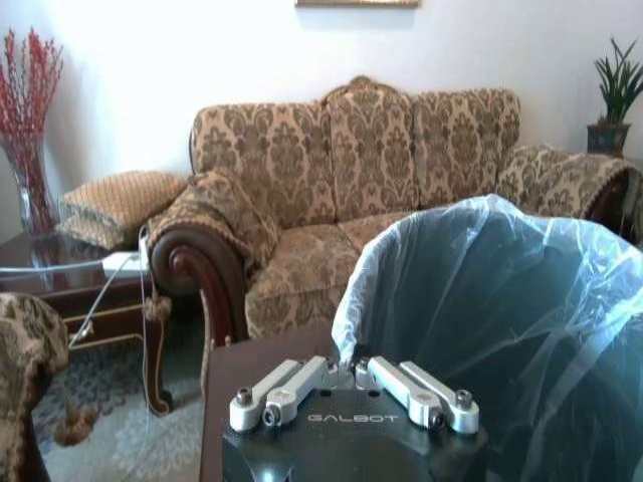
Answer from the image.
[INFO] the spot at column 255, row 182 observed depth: 1.8 m
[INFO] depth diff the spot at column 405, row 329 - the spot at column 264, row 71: -1.8 m
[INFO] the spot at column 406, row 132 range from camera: 2.0 m
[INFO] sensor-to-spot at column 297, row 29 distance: 2.0 m
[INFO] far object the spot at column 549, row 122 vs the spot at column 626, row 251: The spot at column 549, row 122
